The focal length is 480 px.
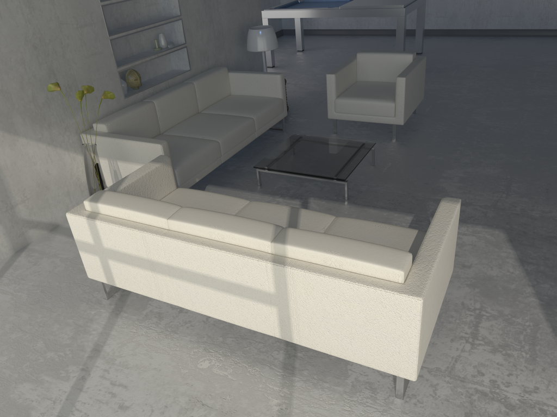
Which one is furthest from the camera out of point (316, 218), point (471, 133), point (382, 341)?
point (471, 133)

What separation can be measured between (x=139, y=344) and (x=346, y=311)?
1.17 m

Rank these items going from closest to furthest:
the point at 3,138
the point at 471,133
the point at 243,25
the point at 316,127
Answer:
the point at 3,138
the point at 471,133
the point at 316,127
the point at 243,25

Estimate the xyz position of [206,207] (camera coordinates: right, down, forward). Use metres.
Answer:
(-0.43, 0.00, 2.92)

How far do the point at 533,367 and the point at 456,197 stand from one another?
5.19ft

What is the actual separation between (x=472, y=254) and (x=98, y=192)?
2195 millimetres

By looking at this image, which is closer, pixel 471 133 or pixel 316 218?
pixel 316 218

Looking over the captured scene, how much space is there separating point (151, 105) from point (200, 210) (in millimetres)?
2013

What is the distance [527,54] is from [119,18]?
5.56 metres

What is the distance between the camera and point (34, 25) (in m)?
3.24

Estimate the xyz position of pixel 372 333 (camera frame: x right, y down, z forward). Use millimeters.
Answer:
(377, 504, 1939)

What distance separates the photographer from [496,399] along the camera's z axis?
203 cm

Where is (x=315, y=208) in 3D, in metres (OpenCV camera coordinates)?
(0.27, 0.00, 3.55)

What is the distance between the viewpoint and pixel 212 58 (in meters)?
5.03

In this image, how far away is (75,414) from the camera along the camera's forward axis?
85.0 inches

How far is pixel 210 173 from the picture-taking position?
4.25m

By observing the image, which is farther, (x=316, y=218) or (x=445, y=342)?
(x=316, y=218)

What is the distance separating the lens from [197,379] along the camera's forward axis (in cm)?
226

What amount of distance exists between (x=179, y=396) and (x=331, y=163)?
7.10ft

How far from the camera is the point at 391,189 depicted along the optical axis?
371cm

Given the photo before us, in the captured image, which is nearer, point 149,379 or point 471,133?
point 149,379

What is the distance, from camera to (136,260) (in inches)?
97.1

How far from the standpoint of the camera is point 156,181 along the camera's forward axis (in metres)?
3.04
